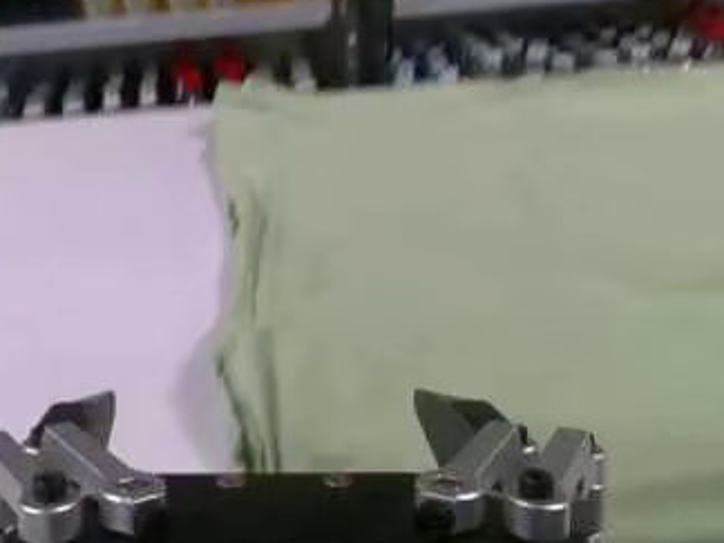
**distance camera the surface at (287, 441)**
315mm

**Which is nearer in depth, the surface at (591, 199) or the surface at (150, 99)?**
the surface at (591, 199)

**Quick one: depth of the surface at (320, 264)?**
423mm

